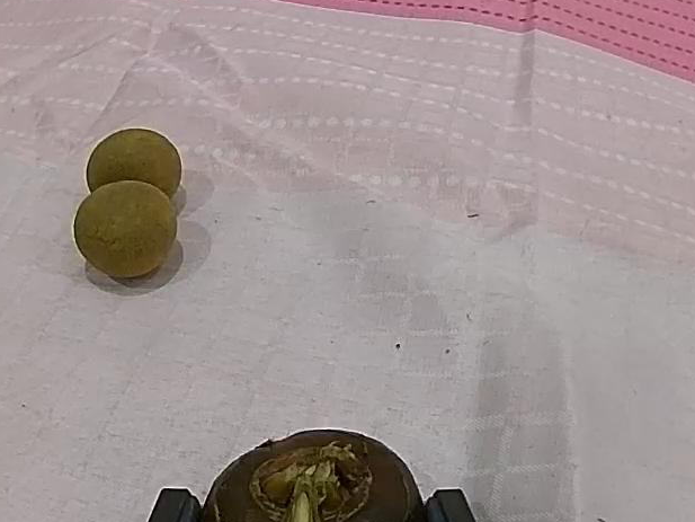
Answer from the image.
Prompt: Seen from the camera, does reaching the dark wrinkled fruit located at [315, 519] from its left put the hand between the small brown-green fruit located at [122, 224] and the dark wrinkled fruit located at [315, 519]?
Response: Yes

Prompt: In a horizontally flipped copy of this photo, is the small brown-green fruit located at [122, 224] to the left or right of the dark wrinkled fruit located at [315, 519]?
Response: Right

